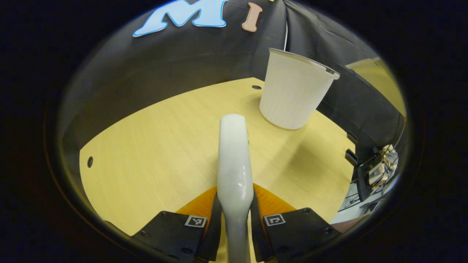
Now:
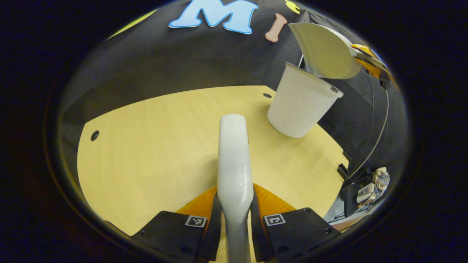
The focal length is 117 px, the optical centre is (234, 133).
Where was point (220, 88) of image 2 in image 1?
[205, 87]
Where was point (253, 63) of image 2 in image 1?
[235, 56]
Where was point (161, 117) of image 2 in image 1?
[146, 130]
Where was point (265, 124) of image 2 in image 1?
[259, 119]
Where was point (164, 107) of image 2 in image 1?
[149, 119]
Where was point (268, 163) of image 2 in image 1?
[269, 164]
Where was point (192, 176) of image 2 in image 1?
[188, 191]
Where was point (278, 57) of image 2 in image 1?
[261, 47]
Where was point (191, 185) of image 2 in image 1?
[188, 200]
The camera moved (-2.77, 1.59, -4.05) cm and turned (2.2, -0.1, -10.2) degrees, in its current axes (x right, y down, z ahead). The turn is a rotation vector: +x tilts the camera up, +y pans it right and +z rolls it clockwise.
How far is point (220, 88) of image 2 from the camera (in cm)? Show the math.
Match in image 1: (205, 87)
Lens distortion: too large to triangulate
Depth: about 63.4 cm
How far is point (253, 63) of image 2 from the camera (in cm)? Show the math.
Match in image 1: (235, 56)
Lens distortion: too large to triangulate
Depth: about 63.0 cm
